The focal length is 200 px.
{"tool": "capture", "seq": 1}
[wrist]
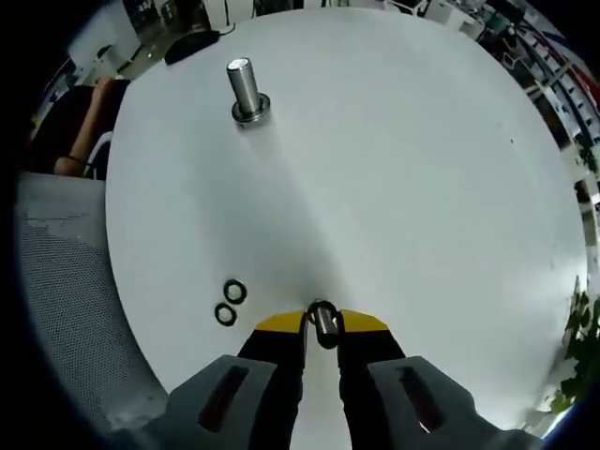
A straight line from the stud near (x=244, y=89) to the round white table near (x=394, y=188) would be 142 mm long.
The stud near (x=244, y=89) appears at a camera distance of 118 mm.
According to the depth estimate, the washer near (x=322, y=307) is 122 mm from the camera.
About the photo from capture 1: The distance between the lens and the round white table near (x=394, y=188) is 149 mm.
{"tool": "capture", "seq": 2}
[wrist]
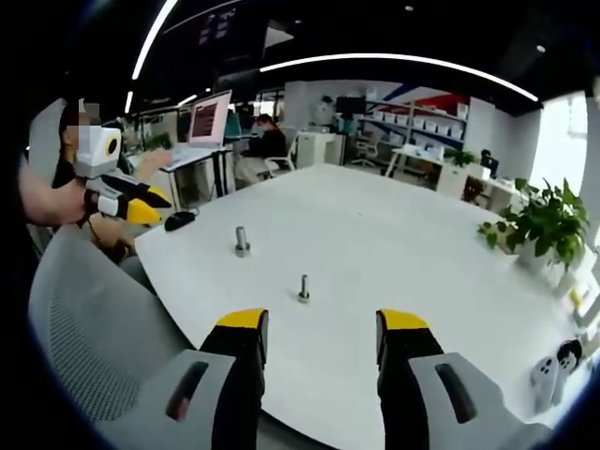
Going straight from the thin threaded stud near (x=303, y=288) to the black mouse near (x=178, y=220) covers 447 mm.
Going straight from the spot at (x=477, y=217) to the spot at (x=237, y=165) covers 2566 mm.
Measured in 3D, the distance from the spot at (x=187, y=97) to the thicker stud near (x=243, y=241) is 5941 mm.
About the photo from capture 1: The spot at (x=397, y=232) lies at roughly 142 mm from the camera.
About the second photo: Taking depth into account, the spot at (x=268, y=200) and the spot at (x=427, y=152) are 3050 mm apart.
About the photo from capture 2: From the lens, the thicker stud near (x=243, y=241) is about 411 mm away.
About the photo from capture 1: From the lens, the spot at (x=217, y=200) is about 142 mm away.
